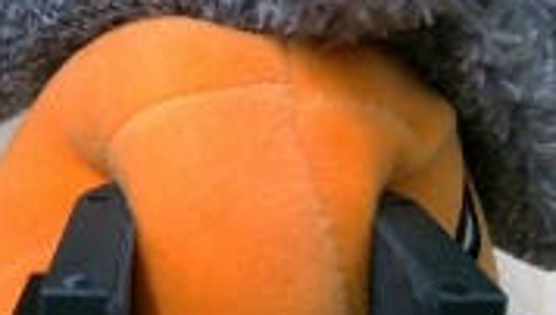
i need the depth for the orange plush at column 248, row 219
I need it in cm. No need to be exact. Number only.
8
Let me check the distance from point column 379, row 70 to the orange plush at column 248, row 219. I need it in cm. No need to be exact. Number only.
3
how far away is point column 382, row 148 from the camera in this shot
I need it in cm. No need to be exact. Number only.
9
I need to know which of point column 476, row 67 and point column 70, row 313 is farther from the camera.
point column 476, row 67
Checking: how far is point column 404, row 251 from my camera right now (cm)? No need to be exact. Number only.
8
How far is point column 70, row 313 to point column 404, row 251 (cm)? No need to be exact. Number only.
4
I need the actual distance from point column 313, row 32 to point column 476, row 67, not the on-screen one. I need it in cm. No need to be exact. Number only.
3
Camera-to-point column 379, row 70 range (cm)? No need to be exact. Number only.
9
